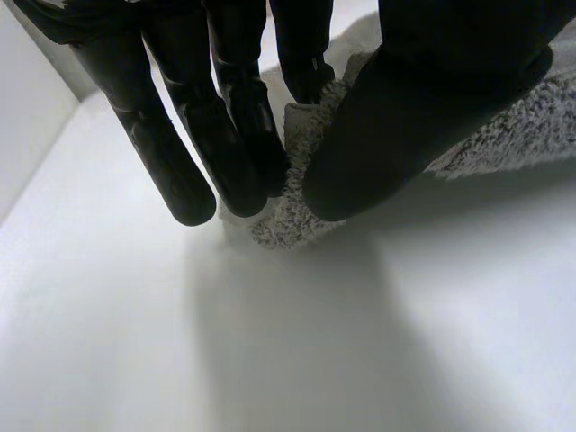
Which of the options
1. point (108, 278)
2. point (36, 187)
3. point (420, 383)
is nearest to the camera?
point (420, 383)

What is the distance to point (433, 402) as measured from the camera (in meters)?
0.131

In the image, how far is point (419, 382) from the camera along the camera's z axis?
0.137 meters

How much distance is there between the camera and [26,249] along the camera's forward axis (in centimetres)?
31.9

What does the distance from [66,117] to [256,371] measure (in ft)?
2.036

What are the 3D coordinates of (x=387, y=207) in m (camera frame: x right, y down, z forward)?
(0.057, -0.007, 0.204)

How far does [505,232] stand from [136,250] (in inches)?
9.29

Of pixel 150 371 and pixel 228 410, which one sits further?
pixel 150 371

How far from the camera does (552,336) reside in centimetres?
13.6

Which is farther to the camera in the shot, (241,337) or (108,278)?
(108,278)

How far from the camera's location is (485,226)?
17.5 centimetres

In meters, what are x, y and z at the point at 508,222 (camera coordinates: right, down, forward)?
(0.109, 0.002, 0.173)

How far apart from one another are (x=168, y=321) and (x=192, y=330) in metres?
0.019

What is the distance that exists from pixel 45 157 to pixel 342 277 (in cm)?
50.6

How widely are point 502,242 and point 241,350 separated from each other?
13.6cm

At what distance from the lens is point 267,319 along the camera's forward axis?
0.179m

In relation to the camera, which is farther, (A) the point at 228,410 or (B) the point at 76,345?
(B) the point at 76,345

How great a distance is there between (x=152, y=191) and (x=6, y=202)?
21.6 cm

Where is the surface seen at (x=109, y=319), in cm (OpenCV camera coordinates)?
(-11.1, 6.2, 21.7)

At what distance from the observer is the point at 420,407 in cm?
13.2

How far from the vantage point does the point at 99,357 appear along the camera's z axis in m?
0.198

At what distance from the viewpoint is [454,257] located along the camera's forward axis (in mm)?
169

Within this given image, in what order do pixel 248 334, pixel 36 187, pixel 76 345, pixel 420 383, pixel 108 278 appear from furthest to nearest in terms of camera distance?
pixel 36 187
pixel 108 278
pixel 76 345
pixel 248 334
pixel 420 383
